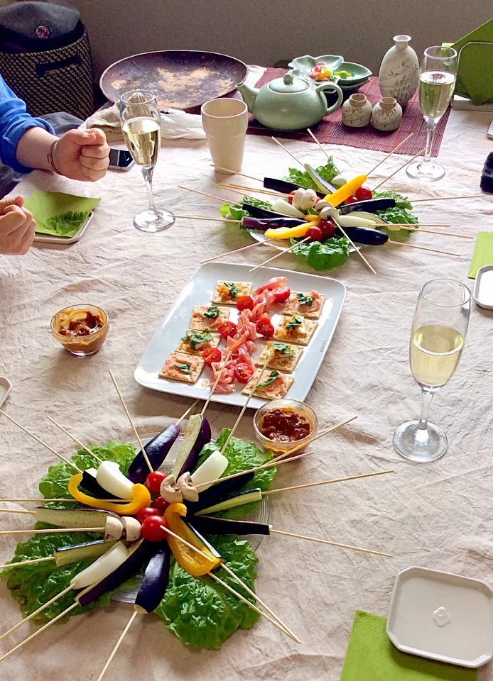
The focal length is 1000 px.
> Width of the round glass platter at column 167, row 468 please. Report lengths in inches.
6.9 inches.
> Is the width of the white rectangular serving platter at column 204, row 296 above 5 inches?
Yep.
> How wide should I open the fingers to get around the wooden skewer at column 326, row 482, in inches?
0.1 inches.
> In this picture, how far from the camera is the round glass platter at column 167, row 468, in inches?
39.3 inches.
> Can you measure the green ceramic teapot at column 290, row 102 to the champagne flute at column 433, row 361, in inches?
27.0 inches.
